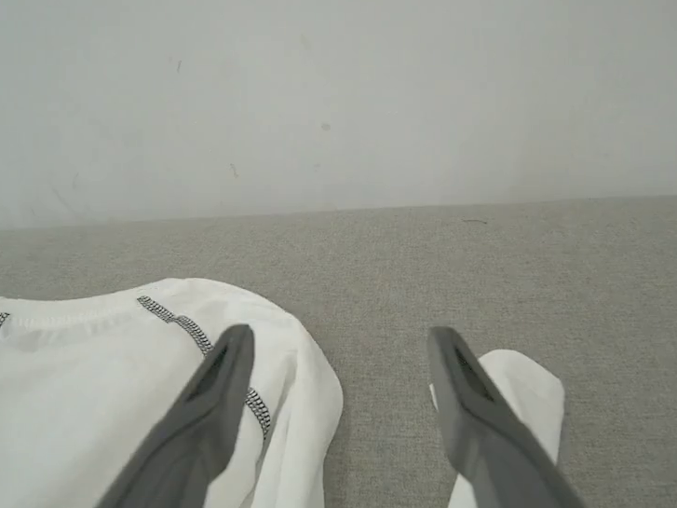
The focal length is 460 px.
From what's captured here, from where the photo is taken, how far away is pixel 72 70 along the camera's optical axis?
53.3cm

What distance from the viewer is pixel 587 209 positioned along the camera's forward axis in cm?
42.7

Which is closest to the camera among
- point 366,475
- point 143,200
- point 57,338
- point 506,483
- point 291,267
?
point 506,483

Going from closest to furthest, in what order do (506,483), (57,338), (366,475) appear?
(506,483), (366,475), (57,338)

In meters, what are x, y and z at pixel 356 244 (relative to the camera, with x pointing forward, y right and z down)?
(0.394, 0.015, -0.008)

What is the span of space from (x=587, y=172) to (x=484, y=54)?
0.188m

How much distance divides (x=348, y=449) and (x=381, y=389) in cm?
4.2

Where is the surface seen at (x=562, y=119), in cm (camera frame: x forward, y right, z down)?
(50.4, 24.4, -14.6)

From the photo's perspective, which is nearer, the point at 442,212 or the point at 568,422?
the point at 568,422

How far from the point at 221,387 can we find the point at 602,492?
0.666 feet

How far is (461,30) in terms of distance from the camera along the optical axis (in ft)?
1.518

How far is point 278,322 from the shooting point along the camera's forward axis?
287 mm

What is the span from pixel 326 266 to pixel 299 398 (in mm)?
150

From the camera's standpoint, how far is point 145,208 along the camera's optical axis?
2.097 ft

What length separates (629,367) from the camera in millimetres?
259

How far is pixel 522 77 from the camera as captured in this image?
48.2 centimetres

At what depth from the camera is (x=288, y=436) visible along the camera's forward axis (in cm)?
21.5

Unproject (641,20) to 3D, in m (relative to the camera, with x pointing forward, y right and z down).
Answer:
(0.438, 0.288, -0.223)

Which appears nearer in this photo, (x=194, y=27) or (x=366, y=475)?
(x=366, y=475)

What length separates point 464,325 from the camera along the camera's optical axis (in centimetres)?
29.6

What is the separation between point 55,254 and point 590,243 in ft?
1.567

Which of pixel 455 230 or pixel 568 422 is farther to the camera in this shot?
pixel 455 230

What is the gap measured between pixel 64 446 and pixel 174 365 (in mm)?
68
